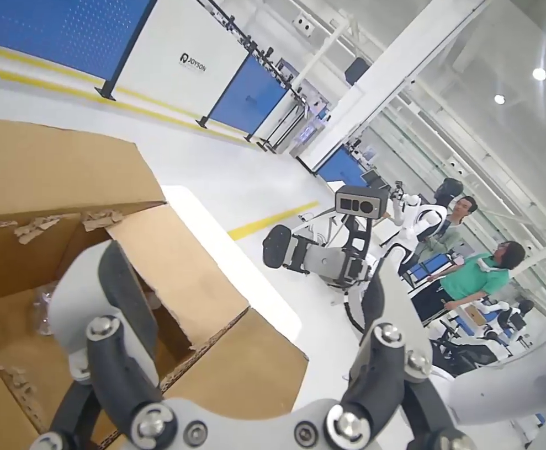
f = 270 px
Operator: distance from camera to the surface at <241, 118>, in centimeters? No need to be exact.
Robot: 396 cm
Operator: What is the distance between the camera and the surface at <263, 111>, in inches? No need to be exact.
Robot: 165 in
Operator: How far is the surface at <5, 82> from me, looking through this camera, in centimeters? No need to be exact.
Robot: 147 cm
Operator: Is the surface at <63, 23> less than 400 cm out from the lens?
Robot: yes
